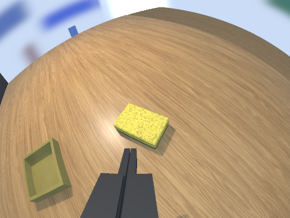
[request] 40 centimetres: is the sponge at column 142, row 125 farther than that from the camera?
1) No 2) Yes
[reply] 1
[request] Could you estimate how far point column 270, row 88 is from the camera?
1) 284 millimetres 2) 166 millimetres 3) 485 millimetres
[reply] 1
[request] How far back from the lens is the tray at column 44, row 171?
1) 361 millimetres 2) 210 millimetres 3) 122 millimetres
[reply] 2
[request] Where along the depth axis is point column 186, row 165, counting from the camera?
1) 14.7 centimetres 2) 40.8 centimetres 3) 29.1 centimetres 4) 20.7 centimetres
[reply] 4
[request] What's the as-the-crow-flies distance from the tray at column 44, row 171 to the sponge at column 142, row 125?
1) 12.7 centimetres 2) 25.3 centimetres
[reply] 2
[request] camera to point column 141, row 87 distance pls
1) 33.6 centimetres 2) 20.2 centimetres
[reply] 1
